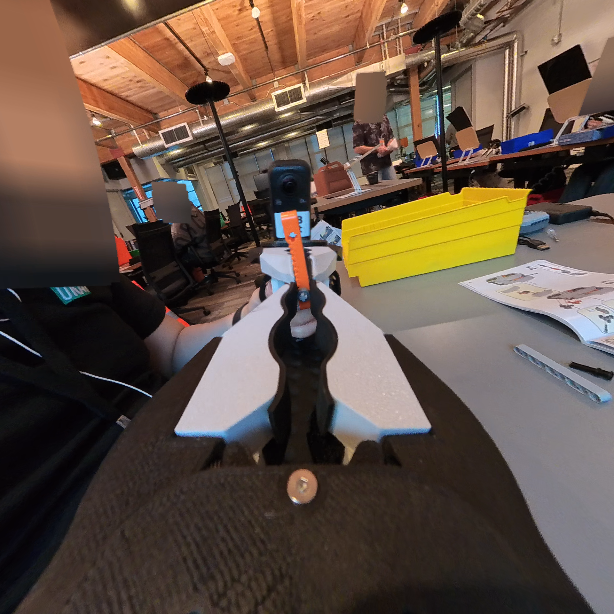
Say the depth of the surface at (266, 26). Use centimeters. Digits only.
421.0

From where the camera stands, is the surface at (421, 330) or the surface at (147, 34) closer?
surface at (421, 330)

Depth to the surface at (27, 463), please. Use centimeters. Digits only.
18.2

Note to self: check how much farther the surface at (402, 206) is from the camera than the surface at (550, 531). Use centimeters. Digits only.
46.2

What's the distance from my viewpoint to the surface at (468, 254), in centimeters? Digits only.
44.4

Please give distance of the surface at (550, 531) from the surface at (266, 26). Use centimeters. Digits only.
627.8

